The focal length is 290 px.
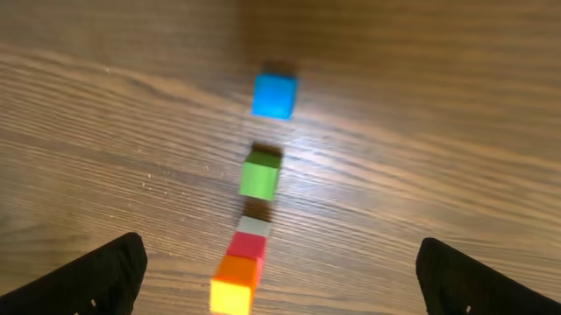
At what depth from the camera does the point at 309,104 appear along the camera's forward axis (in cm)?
21.5

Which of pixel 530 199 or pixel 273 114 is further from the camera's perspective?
pixel 530 199

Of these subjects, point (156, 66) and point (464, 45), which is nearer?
point (464, 45)

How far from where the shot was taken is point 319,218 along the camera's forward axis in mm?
245

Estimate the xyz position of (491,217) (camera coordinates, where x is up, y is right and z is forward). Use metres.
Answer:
(-0.046, 0.170, 0.228)

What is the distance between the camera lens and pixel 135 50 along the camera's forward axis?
0.217 meters

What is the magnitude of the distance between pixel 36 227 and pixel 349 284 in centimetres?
31.2

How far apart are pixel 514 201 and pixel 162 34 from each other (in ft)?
0.977

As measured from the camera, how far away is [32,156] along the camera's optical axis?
0.259 m

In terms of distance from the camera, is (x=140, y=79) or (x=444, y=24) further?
(x=140, y=79)

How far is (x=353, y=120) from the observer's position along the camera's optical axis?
0.215m

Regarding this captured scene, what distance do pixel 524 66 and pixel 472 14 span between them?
0.168 feet

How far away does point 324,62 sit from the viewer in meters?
0.204

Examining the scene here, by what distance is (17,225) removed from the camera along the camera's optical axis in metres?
0.287

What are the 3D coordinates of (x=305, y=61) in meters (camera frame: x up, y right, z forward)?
(0.071, 0.019, 0.205)

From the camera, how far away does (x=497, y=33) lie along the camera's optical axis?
186 mm

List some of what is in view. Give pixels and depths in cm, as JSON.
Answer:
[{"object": "green cube", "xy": [259, 174], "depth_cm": 20.8}, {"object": "orange cube", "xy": [235, 284], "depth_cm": 18.2}, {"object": "red cube", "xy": [247, 246], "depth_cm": 21.1}, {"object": "blue cube", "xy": [273, 95], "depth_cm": 19.0}, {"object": "white cube", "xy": [254, 226], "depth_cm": 24.3}]

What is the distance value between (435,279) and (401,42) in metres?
0.163
